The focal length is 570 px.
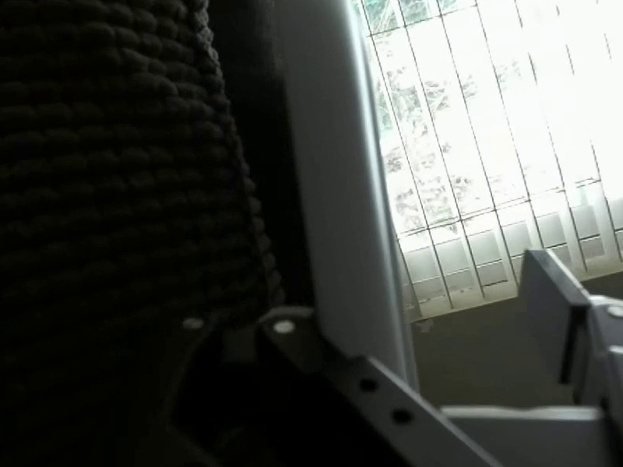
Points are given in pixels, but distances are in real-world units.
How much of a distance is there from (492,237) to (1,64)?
0.613 meters

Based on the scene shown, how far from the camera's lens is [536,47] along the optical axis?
66.7 centimetres

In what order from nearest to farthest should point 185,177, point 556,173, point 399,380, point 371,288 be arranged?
point 399,380, point 371,288, point 185,177, point 556,173

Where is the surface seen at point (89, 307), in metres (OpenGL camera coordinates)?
(-0.079, -0.027, -0.211)

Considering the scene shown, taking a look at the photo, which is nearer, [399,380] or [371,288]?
[399,380]

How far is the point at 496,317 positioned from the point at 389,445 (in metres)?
0.697

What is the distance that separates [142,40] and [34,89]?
51 millimetres

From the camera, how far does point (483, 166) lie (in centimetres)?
70.5

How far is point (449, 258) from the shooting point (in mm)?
733

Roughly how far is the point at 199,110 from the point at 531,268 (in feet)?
0.532

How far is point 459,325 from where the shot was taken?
74.6cm

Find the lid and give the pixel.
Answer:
(341,171)

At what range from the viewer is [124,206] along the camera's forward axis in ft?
0.738

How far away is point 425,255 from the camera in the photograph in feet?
2.419

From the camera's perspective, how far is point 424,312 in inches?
29.56

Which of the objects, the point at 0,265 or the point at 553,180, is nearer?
the point at 0,265

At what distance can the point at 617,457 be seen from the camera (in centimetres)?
8.3

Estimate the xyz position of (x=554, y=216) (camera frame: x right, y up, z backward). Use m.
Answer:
(0.306, 0.021, -0.701)
